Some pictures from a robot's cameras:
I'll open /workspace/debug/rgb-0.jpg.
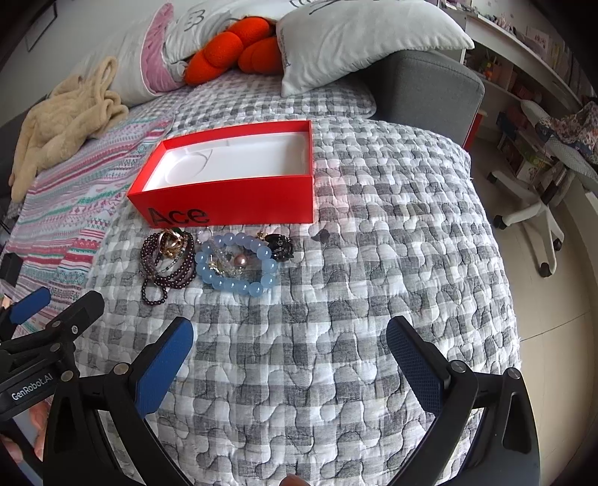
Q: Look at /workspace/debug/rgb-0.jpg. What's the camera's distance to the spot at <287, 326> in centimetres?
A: 16.4
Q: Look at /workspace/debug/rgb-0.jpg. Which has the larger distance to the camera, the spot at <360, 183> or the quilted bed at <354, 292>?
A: spot at <360, 183>
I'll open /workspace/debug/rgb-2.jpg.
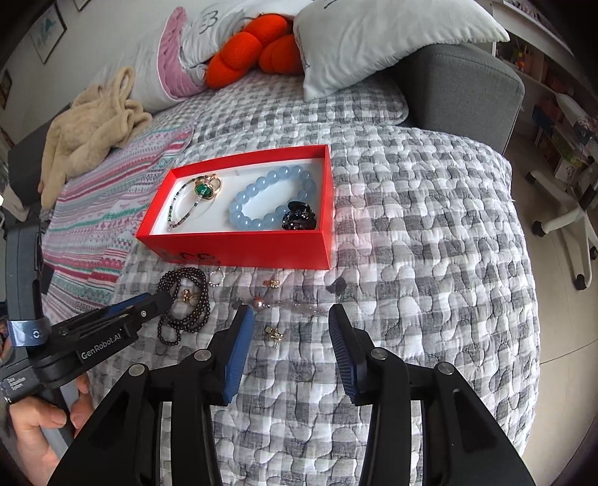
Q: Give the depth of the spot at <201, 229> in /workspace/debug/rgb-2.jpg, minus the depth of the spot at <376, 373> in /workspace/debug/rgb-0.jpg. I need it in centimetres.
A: 6.2
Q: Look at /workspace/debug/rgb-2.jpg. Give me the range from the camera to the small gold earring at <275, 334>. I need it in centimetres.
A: 17.2
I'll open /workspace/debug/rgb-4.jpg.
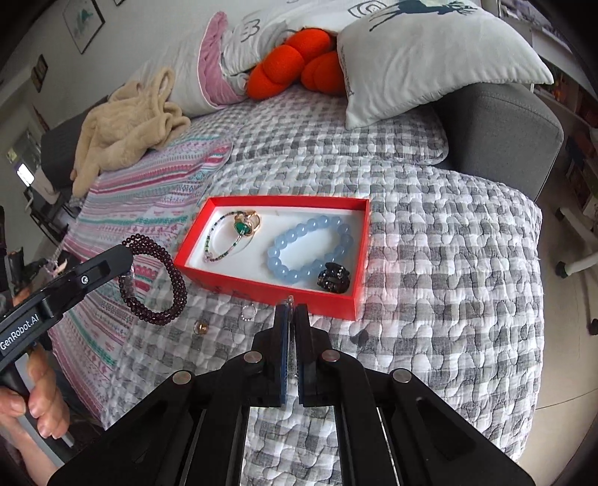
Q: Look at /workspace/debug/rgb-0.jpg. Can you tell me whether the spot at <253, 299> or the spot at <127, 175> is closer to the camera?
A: spot at <253, 299>
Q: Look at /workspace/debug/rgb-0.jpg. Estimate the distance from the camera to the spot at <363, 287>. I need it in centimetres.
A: 17.4
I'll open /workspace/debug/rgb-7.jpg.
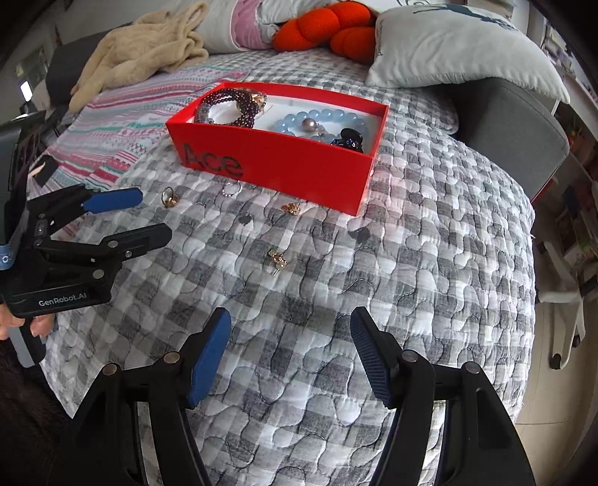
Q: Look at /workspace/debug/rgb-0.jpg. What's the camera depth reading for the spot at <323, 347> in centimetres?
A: 15.3
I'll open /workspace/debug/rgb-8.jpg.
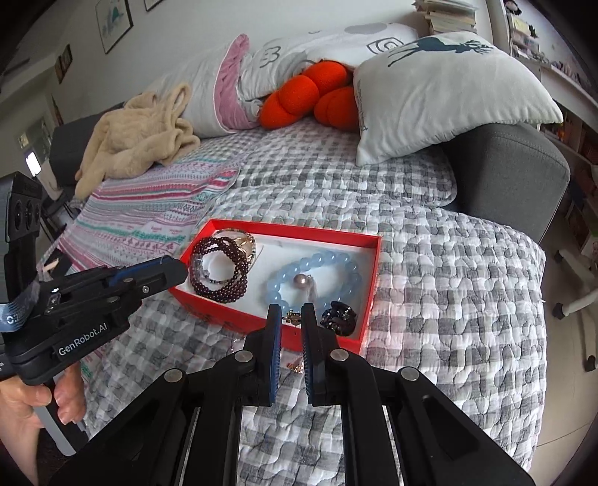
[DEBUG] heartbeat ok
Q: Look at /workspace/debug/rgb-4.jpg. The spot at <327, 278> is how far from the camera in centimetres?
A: 17.1
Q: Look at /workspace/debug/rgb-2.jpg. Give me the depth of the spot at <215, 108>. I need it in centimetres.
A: 46.0
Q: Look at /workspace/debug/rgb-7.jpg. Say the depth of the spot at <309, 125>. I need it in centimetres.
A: 16.5
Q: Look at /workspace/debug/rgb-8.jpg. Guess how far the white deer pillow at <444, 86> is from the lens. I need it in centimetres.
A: 21.4
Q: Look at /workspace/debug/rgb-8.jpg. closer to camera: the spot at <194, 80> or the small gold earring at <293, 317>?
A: small gold earring at <293, 317>
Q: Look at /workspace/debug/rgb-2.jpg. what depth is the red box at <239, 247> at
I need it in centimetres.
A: 17.3
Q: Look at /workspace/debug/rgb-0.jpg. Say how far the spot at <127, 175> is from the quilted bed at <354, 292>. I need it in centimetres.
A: 47.5
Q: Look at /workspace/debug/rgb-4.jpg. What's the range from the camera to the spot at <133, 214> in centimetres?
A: 52.0
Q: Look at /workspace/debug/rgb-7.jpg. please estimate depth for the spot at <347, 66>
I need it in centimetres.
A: 40.9
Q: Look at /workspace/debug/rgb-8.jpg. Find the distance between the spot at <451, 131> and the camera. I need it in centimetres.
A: 24.8
